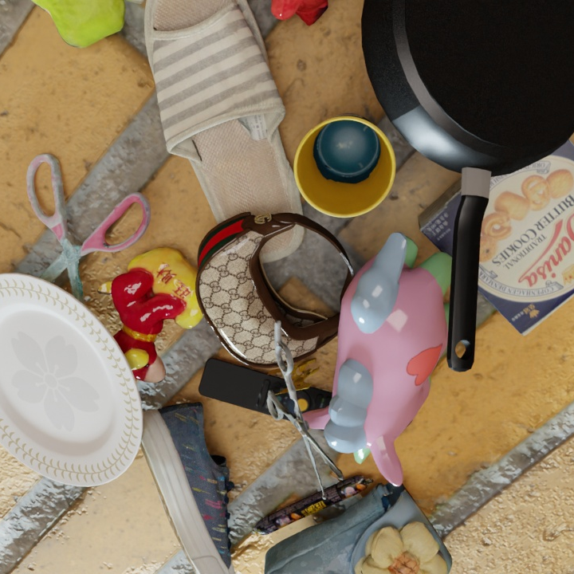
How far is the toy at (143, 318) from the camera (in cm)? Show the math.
Edge pixels: (114, 338), (196, 270)
Actual span across the line of sight ≈ 10.4 cm
Span in pixels = √((196 − 114)² + (338 − 270)²) = 107 px
Focal length ≈ 730 px
Depth = focal length × actual span / span in pixels = 730 × 10.4 / 107 = 71.0 cm
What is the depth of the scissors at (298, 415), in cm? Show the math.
Edge pixels: (274, 323), (339, 482)
Actual span across the line of sight ≈ 15.7 cm
Span in pixels = √((339 − 274)² + (482 − 323)²) = 172 px
Depth = focal length × actual span / span in pixels = 730 × 15.7 / 172 = 66.6 cm
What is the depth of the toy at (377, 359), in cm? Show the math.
Edge pixels: (411, 239), (344, 453)
Actual span across the line of sight ≈ 19.9 cm
Span in pixels = √((411 − 344)² + (453 − 239)²) = 224 px
Depth = focal length × actual span / span in pixels = 730 × 19.9 / 224 = 64.9 cm
